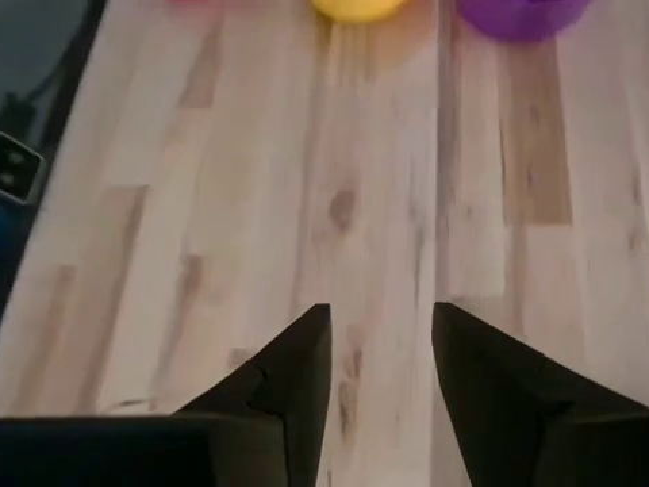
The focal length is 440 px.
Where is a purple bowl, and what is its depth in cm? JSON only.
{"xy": [510, 19], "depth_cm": 32.1}
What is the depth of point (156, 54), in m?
0.39
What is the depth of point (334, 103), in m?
0.35
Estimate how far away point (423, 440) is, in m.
0.26
